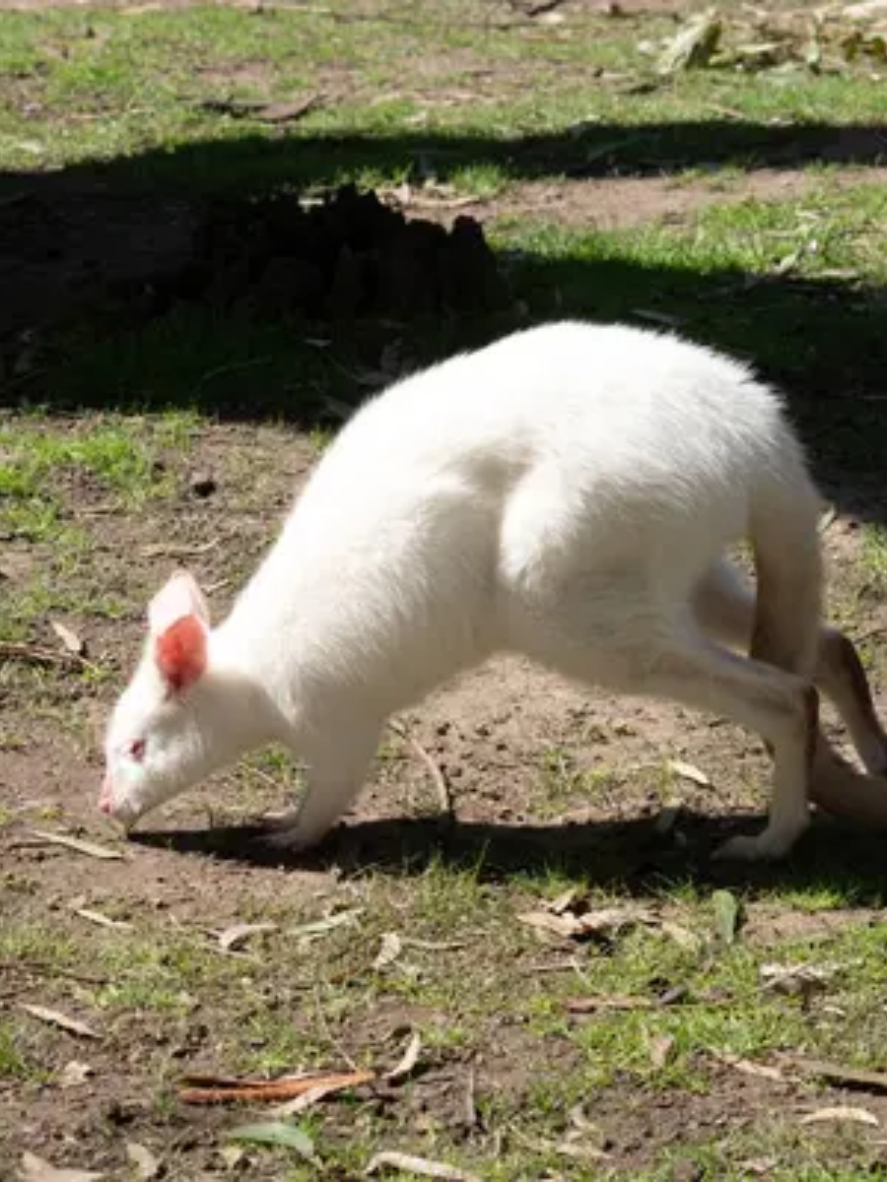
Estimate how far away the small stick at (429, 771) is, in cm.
541.0
